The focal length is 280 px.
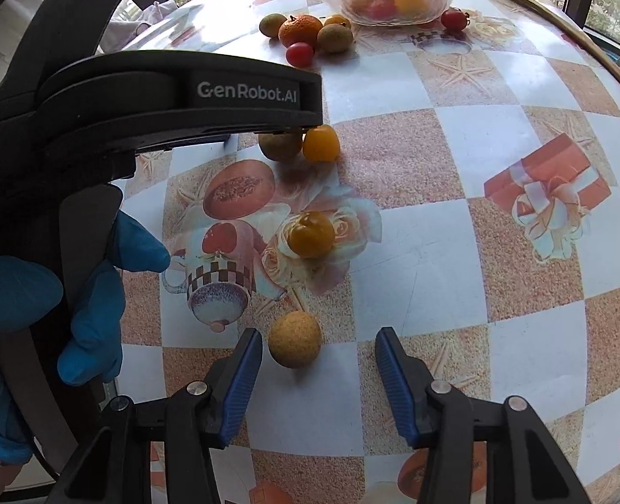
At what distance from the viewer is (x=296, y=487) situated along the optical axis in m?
0.113

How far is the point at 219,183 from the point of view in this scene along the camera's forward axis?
0.173m

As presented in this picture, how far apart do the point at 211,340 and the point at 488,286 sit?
15.3 cm

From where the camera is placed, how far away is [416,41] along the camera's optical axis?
0.156m

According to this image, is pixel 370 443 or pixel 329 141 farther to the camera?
pixel 329 141

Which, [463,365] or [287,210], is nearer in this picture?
[463,365]

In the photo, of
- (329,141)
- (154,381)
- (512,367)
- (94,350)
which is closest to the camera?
(94,350)

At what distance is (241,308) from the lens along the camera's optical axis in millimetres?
148

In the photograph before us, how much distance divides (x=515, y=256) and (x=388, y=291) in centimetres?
6.9

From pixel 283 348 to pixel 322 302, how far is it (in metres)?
0.032

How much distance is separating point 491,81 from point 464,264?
5.30 inches

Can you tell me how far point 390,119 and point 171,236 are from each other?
164 millimetres

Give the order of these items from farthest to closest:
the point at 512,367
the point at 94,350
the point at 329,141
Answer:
the point at 329,141, the point at 512,367, the point at 94,350

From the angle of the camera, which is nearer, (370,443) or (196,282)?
(370,443)

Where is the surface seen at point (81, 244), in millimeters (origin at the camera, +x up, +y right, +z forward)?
(4, -74, 66)

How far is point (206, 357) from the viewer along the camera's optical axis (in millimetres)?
149

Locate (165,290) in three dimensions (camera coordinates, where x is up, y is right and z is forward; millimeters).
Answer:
(-25, -100, 169)

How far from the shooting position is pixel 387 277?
0.420ft

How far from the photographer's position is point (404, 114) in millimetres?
145

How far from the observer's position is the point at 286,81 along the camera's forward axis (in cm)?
7.2

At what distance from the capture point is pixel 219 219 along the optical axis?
0.166 metres

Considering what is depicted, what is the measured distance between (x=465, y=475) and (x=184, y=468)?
0.196 ft

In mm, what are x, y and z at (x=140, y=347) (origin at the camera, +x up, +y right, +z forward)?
(-69, -127, 168)
